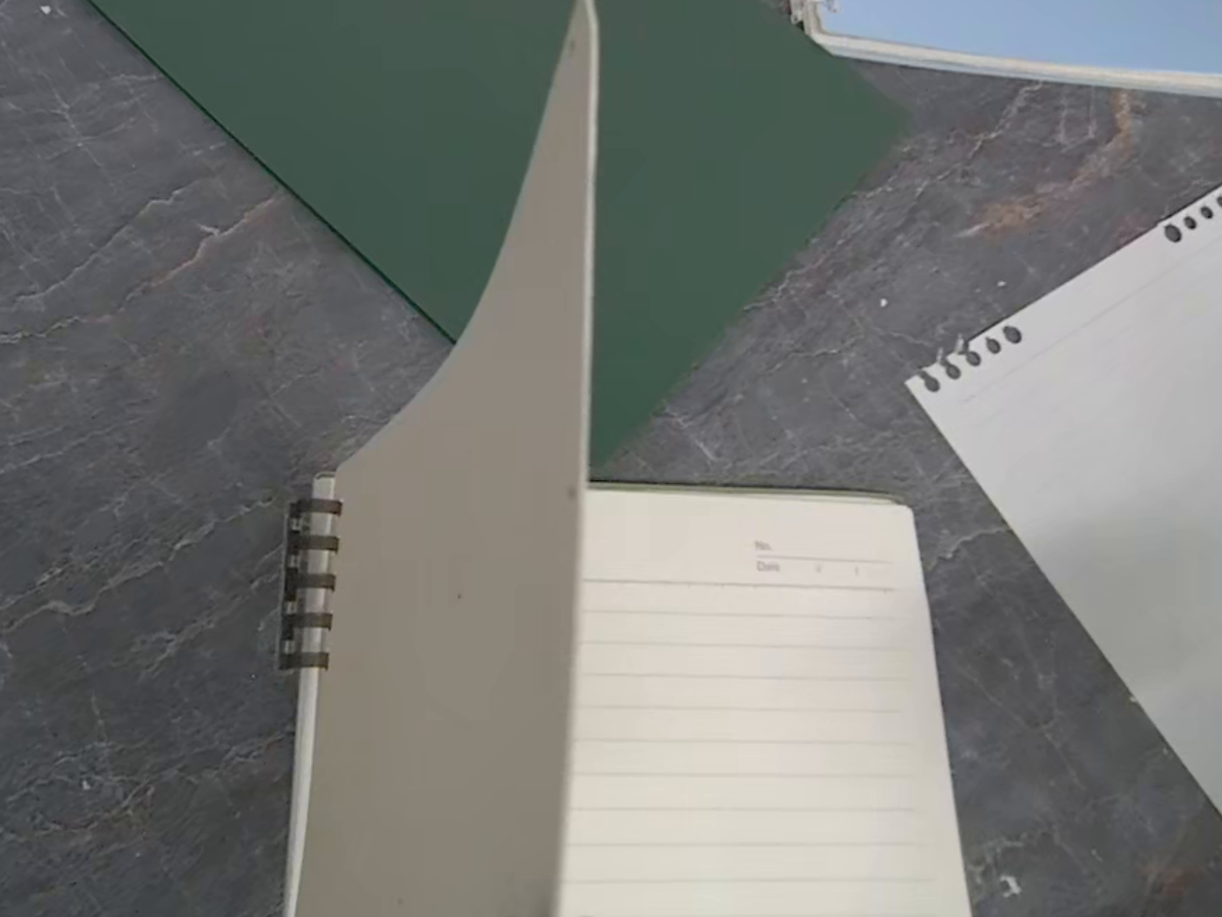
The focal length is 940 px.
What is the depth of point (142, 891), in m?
0.234
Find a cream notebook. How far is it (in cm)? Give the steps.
Position in the image: (620, 686)
Edge pixels: (289, 617), (928, 617)
Size in pixels = 928 − 289 = 639 px
True size ≈ 18.8 cm
Depth = focal length × true size ÷ size in pixels = 940 × 18.8 ÷ 639 = 27.7 cm
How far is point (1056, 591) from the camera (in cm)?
29.4
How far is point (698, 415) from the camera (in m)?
0.302
